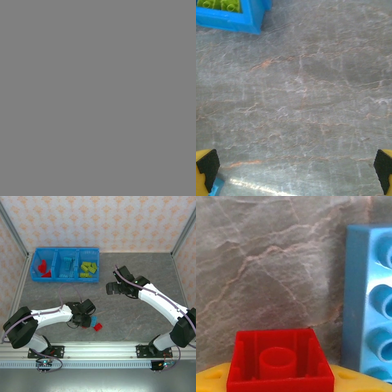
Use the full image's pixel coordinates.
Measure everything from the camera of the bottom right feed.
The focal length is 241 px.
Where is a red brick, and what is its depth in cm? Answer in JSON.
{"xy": [279, 379], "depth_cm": 6.6}
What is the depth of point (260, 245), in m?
0.088
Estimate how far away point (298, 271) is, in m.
0.093
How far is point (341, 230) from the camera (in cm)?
9.0
